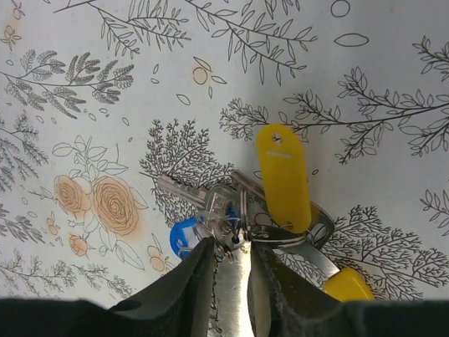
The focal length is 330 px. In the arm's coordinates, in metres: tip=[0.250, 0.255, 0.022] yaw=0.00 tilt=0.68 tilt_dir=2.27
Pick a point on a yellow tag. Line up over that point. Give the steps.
Yellow tag: at (283, 158)
Spot straight below the gripper: (244, 234)
Error right in the image ≈ 0.020 m
Error up in the image ≈ 0.041 m
Image right, in the arm's axes = (cos(yaw), sin(yaw)) = (cos(0.00), sin(0.00)) = (1.000, 0.000)
Image up, in the arm's axes = (-sin(yaw), cos(yaw)) = (0.000, 1.000)
Move = error right × image right + error up × image up = 0.020 × (1.000, 0.000) + 0.041 × (0.000, 1.000) = (0.020, 0.041) m
New position = tip + move = (0.250, 0.255) + (0.020, 0.041) = (0.270, 0.296) m
Distance to move = √(0.020² + 0.041²) = 0.046 m
Lined up to begin with (within 0.02 m)? 0.046 ≥ 0.02, so no
